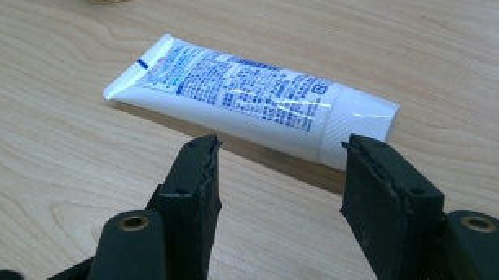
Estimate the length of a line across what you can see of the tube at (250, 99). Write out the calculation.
Physical size ~ 3.9 cm
Edges: (239, 138), (262, 63)
Size in pixels = sqrt((262 - 239)**2 + (138 - 63)**2) = 78 px
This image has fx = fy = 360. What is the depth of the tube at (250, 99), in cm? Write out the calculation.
Distance from the camera = focal length * physical size / size in pixels = 360 * 3.9 / 78 = 18.0 cm
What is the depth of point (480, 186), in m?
0.169
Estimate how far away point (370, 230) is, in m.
0.087
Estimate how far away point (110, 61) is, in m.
0.233
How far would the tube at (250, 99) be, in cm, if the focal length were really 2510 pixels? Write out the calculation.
Distance from the camera = focal length * physical size / size in pixels = 2510 * 3.9 / 78 = 125.5 cm
